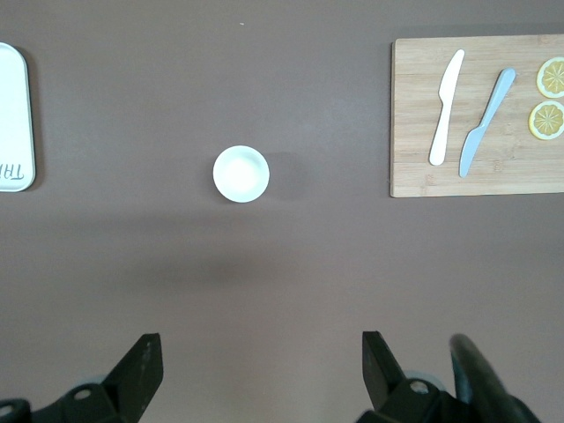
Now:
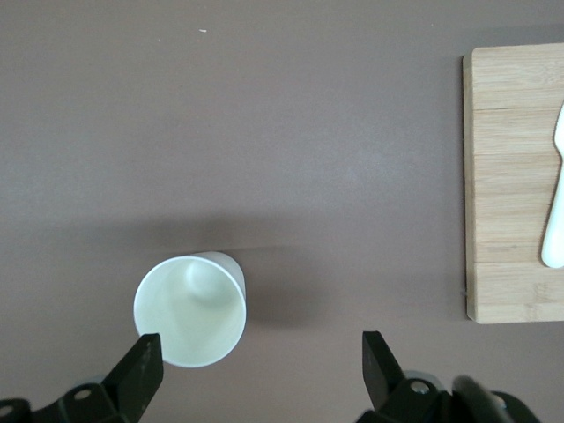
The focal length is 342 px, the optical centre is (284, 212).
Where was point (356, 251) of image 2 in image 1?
[328, 156]
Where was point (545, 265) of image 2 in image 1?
[432, 164]
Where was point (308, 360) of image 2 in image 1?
[299, 218]
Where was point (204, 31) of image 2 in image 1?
[243, 24]
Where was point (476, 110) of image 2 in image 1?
[396, 75]
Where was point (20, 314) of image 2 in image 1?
[135, 189]
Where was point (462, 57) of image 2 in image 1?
[391, 43]
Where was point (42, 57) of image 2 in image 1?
[148, 38]
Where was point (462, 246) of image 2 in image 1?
[388, 154]
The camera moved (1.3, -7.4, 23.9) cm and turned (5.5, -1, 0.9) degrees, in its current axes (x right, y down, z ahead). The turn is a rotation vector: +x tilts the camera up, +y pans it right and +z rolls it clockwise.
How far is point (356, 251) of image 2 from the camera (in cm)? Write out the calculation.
Same point in image 1: (328, 156)
Lens distortion: small
Without the rotation = (328, 156) rotated by (-5.5, 1, -0.9) degrees = (333, 188)
Disparity in y = 188 - 251 = -63 px
Pixels from centre = 188 - 212 = -24 px
Depth = (focal length * move down - pixels from centre * move ahead) / disparity = (342 * (-7.4) - (-24) * 23.9) / (-63) = (-2530.8 - (-573.6)) / (-63) = -1957.2 / (-63) = 31.1 cm
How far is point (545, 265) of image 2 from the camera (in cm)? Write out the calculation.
Same point in image 1: (432, 164)
Lens distortion: small
Without the rotation = (432, 164) rotated by (-5.5, 1, -0.9) degrees = (437, 195)
Disparity in x = 437 - 545 = -108 px
Pixels from centre = 437 - 284 = 153 px
Depth = (focal length * move right - pixels from centre * move ahead) / disparity = (342 * 1.3 - 153 * 23.9) / (-108) = (444.6 - 3656.7) / (-108) = -3212.1 / (-108) = 29.7 cm
